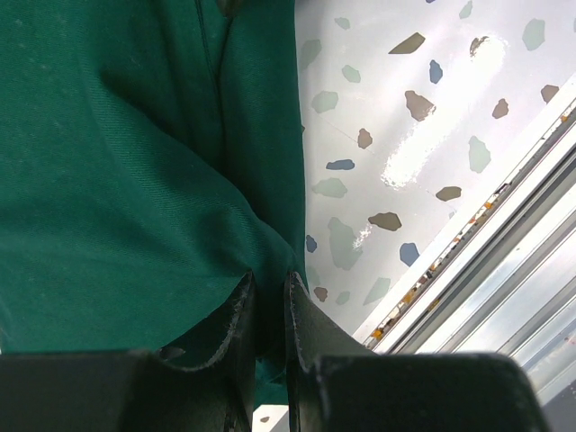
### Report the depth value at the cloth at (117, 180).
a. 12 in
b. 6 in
b.

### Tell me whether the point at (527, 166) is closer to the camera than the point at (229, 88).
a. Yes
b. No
b.

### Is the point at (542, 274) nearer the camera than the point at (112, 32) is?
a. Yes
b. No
b.

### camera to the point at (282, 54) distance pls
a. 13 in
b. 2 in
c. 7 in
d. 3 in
c.

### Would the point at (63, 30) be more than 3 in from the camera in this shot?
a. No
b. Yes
b.

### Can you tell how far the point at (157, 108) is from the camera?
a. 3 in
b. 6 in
b.

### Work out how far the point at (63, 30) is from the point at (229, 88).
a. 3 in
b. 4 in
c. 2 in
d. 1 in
a.

